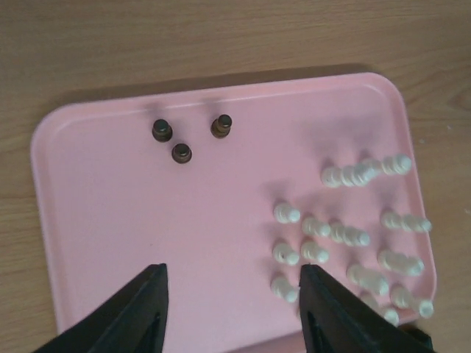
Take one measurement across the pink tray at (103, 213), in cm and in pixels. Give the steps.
Physical span ≈ 30.9 cm
Edge pixels: (44, 244), (422, 202)
Apparent span = sqrt((422 - 44)^2 + (244 - 202)^2) = 380 px
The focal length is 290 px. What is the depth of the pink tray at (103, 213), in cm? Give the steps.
Depth = focal length * physical span / apparent span = 290 * 30.9 / 380 = 23.6 cm
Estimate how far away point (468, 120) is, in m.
0.290
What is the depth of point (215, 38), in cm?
24.3
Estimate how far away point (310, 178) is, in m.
0.250
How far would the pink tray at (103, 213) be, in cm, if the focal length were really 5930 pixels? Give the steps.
Depth = focal length * physical span / apparent span = 5930 * 30.9 / 380 = 482.2 cm
